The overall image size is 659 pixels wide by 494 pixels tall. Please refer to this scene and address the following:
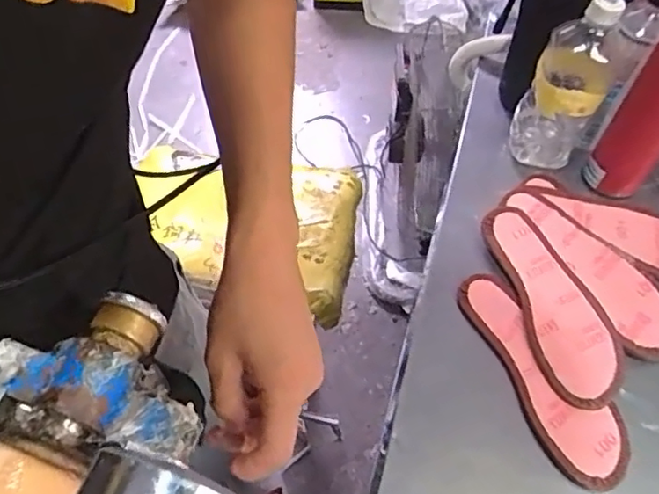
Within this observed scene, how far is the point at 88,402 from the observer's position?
280 millimetres

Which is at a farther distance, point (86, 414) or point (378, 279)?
point (378, 279)

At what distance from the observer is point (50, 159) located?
0.303 metres

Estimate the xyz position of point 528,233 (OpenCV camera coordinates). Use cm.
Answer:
(21.2, -1.6, 64.0)

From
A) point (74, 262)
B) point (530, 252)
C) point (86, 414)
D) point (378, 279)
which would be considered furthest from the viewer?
point (378, 279)

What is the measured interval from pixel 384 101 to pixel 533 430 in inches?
51.05

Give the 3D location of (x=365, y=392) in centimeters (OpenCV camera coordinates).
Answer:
(8.0, 32.8, 135.7)

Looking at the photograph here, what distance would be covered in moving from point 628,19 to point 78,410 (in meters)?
0.660

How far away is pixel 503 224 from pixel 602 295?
11.8 cm

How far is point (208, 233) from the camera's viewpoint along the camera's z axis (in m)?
0.929

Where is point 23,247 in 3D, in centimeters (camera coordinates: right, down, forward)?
(-17.4, 0.0, 32.3)

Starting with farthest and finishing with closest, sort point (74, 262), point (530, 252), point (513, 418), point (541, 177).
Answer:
point (541, 177), point (530, 252), point (513, 418), point (74, 262)

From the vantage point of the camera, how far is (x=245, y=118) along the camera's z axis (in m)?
0.380

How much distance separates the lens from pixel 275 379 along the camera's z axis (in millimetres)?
342

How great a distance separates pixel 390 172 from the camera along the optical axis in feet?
4.835

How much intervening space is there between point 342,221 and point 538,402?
45.7 centimetres

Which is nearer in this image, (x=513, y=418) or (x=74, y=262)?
(x=74, y=262)

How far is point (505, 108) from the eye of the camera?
76.5 cm

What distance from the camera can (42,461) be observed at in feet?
0.847

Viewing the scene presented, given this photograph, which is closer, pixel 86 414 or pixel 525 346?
pixel 86 414

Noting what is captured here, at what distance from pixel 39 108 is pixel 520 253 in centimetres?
49.9

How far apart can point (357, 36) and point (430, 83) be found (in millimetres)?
632

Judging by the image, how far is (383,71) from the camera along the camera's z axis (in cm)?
177.3
